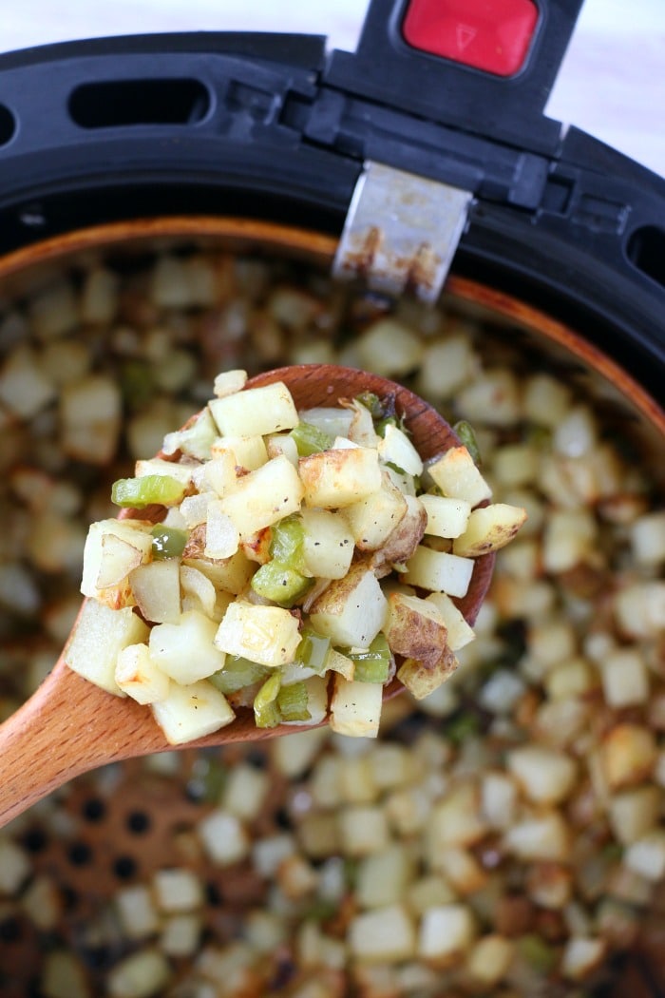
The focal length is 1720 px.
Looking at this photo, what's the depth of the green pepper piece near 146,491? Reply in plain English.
Its depth is about 31.0 cm.
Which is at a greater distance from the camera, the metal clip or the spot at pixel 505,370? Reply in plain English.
It would be the spot at pixel 505,370.
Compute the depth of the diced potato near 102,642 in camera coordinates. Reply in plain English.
31.6 cm, roughly.
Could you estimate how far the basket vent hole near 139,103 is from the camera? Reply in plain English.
Close to 34.4 cm.
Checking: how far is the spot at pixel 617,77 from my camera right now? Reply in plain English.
Around 38.1 cm.
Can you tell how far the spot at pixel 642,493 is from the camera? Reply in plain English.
Estimated at 39.7 cm.
